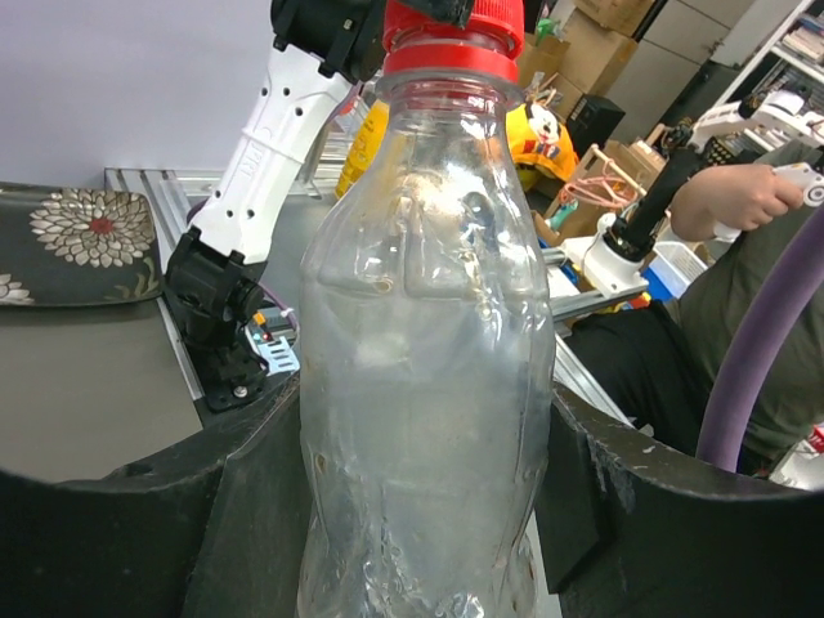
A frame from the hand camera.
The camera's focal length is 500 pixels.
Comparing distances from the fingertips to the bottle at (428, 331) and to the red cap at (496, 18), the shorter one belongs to the bottle.
